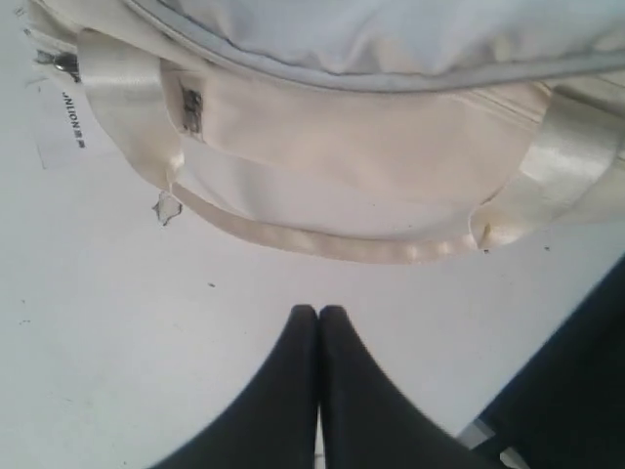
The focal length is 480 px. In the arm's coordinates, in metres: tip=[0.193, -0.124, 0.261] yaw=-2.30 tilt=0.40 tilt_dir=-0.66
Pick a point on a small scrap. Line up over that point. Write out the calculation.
Small scrap: at (167, 208)
Going straight down, the gripper lands at: (321, 267)
Gap right in the picture ≈ -0.119 m
Gap up in the picture ≈ 0.045 m
Picture right, in the arm's axes = (cos(yaw), sin(yaw)) = (cos(-2.30), sin(-2.30)) = (-0.666, -0.746)
Picture up, in the arm's axes = (-sin(yaw), cos(yaw)) = (0.746, -0.666)
Move = gap right × picture right + gap up × picture up = -0.119 × (-0.666, -0.746) + 0.045 × (0.746, -0.666) = (0.113, 0.059) m
New position = tip + move = (0.193, -0.124) + (0.113, 0.059) = (0.306, -0.065) m
Distance to move = √(0.113² + 0.059²) = 0.127 m
Lined up to begin with (within 0.02 m)? 0.127 ≥ 0.02, so no
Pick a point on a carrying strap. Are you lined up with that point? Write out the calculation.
Carrying strap: at (322, 243)
Going straight down, the gripper lands at: (321, 267)
Gap right in the picture ≈ 0.001 m
Gap up in the picture ≈ 0.018 m
Picture right, in the arm's axes = (cos(yaw), sin(yaw)) = (cos(-2.30), sin(-2.30)) = (-0.666, -0.746)
Picture up, in the arm's axes = (-sin(yaw), cos(yaw)) = (0.746, -0.666)
Move = gap right × picture right + gap up × picture up = 0.001 × (-0.666, -0.746) + 0.018 × (0.746, -0.666) = (0.013, -0.013) m
New position = tip + move = (0.193, -0.124) + (0.013, -0.013) = (0.206, -0.137) m
Distance to move = √(0.013² + (-0.013)²) = 0.018 m
Lined up (within 0.02 m)? 0.018 < 0.02, so yes
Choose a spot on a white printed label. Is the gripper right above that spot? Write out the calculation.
White printed label: at (67, 123)
Going straight down, the gripper lands at: (321, 267)
Gap right in the picture ≈ -0.198 m
Gap up in the picture ≈ 0.111 m
Picture right, in the arm's axes = (cos(yaw), sin(yaw)) = (cos(-2.30), sin(-2.30)) = (-0.666, -0.746)
Picture up, in the arm's axes = (-sin(yaw), cos(yaw)) = (0.746, -0.666)
Move = gap right × picture right + gap up × picture up = -0.198 × (-0.666, -0.746) + 0.111 × (0.746, -0.666) = (0.215, 0.074) m
New position = tip + move = (0.193, -0.124) + (0.215, 0.074) = (0.408, -0.050) m
Distance to move = √(0.215² + 0.074²) = 0.227 m
Lined up (within 0.02 m)? 0.227 ≥ 0.02, so no
